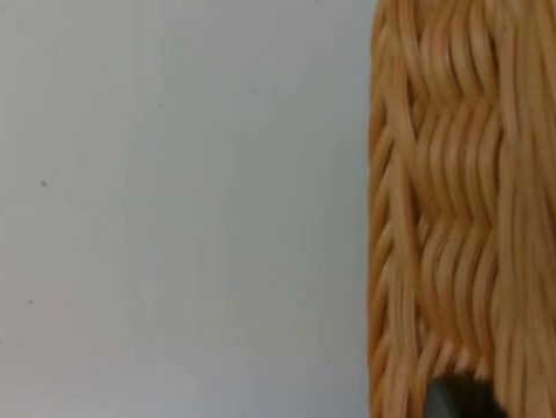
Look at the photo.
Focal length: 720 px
Ranking the surface at <358, 173> and the surface at <137, 110> by depth, the farther comes out as the surface at <358, 173>.
Of the surface at <316, 116> and the surface at <71, 403>, the one with the larger depth is the surface at <316, 116>.
Measured from the camera, the surface at <98, 405> is 21.0 cm away.
